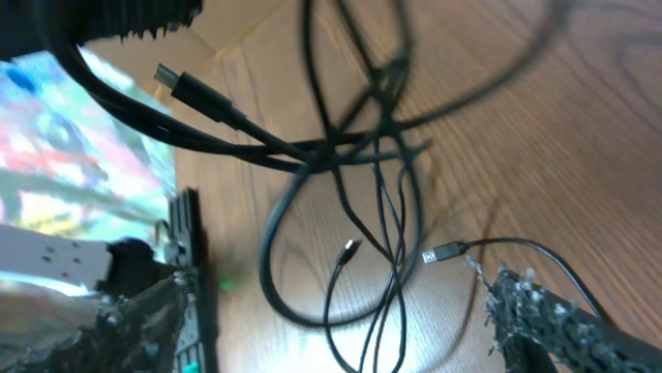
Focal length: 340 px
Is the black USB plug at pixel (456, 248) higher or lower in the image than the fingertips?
Higher.
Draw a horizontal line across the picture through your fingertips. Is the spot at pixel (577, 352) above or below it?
Below.
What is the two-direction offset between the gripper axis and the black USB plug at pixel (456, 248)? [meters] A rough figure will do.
0.14 meters to the right; 0.14 meters down.
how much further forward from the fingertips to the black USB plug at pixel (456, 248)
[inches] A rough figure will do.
Approximately 9 inches.
